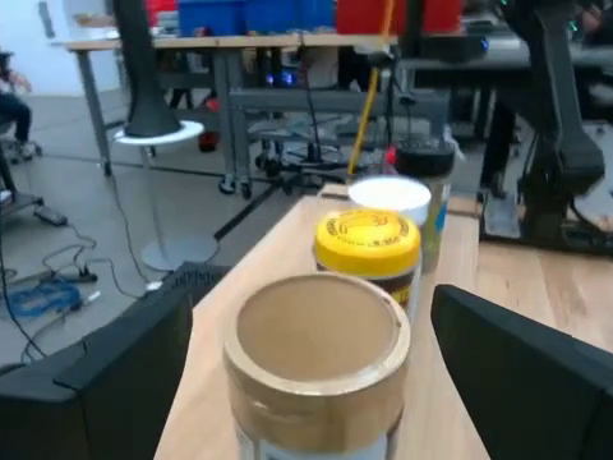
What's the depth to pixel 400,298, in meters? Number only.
0.192
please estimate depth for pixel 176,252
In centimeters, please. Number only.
221.0
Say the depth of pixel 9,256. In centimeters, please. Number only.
219.3
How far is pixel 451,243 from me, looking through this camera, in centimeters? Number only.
41.8
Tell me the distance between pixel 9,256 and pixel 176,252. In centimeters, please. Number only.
95.7
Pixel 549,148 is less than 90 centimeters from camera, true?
yes
